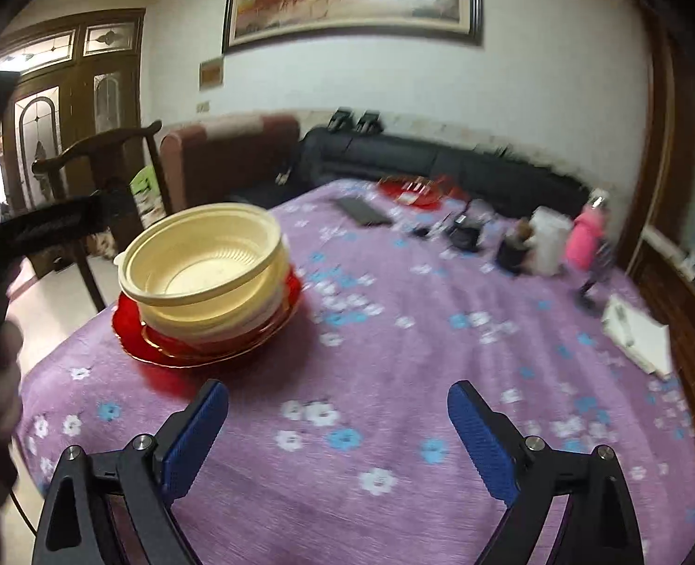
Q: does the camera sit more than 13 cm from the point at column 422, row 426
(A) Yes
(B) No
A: A
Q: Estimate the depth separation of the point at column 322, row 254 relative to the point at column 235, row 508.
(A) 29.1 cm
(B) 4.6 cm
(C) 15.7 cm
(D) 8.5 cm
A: A
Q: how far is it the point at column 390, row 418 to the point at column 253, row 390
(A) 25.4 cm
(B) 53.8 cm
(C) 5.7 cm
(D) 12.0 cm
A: D
